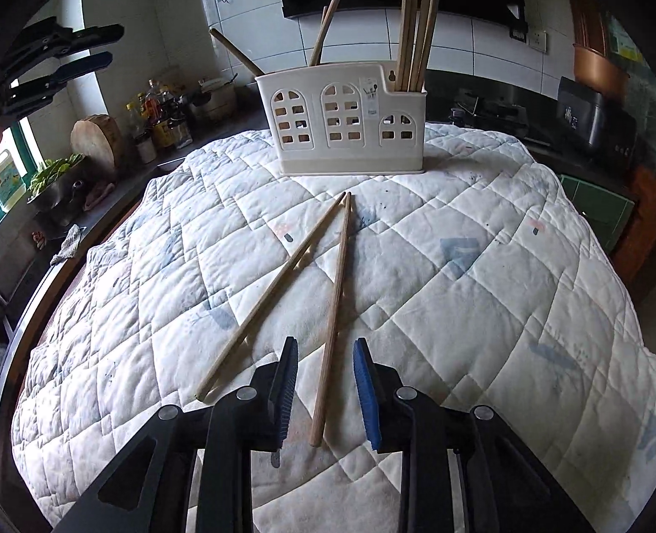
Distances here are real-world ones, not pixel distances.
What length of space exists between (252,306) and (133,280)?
0.17 metres

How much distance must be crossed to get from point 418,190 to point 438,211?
43 mm

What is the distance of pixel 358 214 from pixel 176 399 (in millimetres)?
227

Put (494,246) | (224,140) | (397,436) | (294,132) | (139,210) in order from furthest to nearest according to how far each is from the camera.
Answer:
1. (224,140)
2. (139,210)
3. (294,132)
4. (494,246)
5. (397,436)

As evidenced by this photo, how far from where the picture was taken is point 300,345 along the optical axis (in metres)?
0.16

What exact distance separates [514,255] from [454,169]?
166mm

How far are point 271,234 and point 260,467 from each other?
0.20m

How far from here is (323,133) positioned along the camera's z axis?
0.929 ft

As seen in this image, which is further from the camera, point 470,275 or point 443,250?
point 443,250

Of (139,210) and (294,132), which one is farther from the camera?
(139,210)

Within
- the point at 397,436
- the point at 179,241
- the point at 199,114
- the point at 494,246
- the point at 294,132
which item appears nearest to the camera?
the point at 397,436

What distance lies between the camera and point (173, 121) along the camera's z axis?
2.161 ft

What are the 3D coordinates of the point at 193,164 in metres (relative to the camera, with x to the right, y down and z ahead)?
(-0.283, -0.221, 0.469)

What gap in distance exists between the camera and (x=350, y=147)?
0.29 metres

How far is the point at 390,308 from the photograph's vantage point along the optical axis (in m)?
0.17

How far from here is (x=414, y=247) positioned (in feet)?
0.70

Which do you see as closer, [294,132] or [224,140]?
[294,132]

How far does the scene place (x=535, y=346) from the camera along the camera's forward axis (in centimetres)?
13.3

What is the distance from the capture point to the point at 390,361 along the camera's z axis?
0.487 feet

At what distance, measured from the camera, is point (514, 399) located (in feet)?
0.37

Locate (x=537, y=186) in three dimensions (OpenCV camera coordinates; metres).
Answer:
(0.295, -0.118, 0.266)

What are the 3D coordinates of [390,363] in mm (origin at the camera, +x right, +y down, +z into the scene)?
(38, 58, 147)

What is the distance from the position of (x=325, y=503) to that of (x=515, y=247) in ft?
0.82
